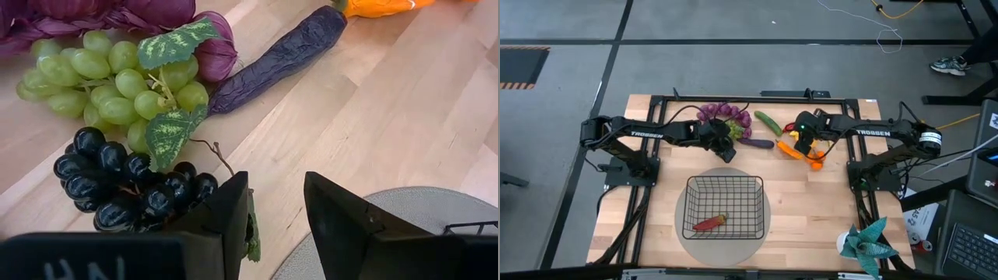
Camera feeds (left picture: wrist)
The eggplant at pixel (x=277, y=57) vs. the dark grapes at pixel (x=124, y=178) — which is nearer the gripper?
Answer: the dark grapes
